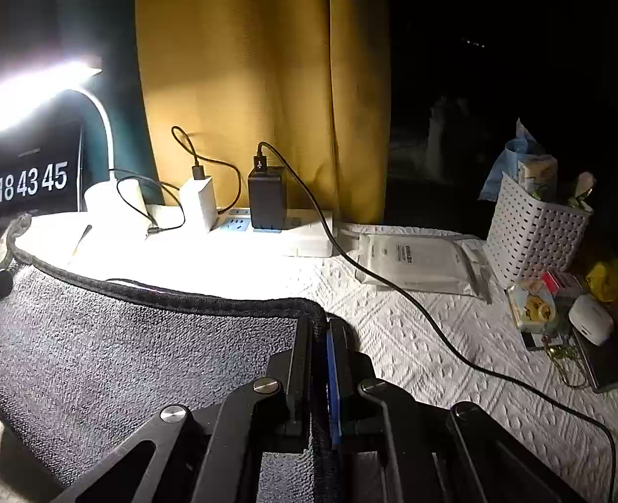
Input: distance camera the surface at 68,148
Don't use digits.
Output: Fourteen inches.
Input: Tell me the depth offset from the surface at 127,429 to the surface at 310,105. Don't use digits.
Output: Seven inches.
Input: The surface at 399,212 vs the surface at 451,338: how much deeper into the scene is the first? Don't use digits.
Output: Six inches.
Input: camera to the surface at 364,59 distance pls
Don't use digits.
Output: Ten inches.
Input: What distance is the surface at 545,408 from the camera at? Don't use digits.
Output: Seven inches.
